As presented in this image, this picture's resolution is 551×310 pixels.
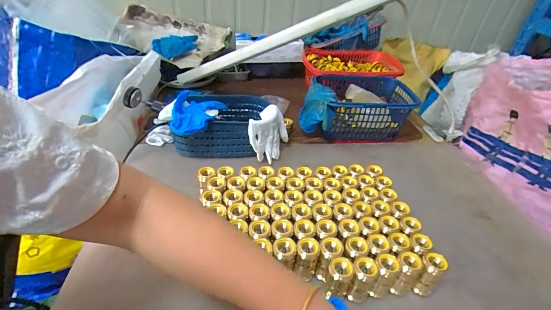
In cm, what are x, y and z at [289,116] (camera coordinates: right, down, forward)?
(3.7, -10.1, 73.7)

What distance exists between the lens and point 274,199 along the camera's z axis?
0.451 m

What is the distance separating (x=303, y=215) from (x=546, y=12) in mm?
1089

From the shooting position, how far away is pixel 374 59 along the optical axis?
2.984ft

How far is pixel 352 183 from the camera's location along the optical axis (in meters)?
0.492

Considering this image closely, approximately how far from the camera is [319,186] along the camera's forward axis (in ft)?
1.591

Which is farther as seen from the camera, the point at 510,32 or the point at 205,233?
the point at 510,32

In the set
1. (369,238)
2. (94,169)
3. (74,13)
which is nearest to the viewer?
(94,169)

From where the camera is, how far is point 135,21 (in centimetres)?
99.1

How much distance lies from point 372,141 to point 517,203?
307 millimetres

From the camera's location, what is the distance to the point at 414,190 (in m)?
0.571

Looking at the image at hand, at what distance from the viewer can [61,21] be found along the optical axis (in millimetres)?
789

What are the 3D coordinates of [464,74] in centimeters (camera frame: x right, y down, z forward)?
(60.9, -26.0, 91.5)

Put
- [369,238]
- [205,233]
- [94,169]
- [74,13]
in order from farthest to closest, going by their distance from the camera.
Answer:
[74,13] → [369,238] → [205,233] → [94,169]

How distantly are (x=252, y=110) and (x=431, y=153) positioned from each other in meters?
0.439

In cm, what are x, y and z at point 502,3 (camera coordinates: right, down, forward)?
(81.4, -54.3, 101.7)

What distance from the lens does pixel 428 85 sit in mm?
1073

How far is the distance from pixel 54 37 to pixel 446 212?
2.962 ft

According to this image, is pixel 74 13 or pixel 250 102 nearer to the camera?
pixel 250 102

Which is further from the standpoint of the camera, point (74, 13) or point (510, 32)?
point (510, 32)

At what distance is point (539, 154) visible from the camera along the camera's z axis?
1.758 ft

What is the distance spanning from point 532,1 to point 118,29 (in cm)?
141.4

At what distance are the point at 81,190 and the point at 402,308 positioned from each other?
40.0 cm
